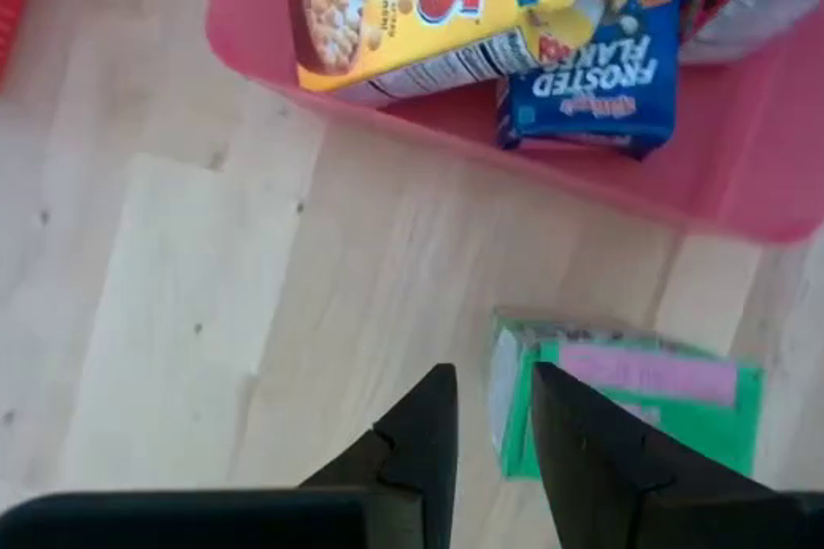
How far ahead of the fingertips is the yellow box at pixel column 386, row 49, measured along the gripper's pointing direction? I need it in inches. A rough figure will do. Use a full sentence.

The forward offset of the yellow box at pixel column 386, row 49 from the gripper's fingertips along the gripper's axis is 5 inches.

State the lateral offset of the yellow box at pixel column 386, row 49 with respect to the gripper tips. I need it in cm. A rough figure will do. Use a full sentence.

Compared with the fingertips, the yellow box at pixel column 386, row 49 sits off to the side by 3 centimeters left.

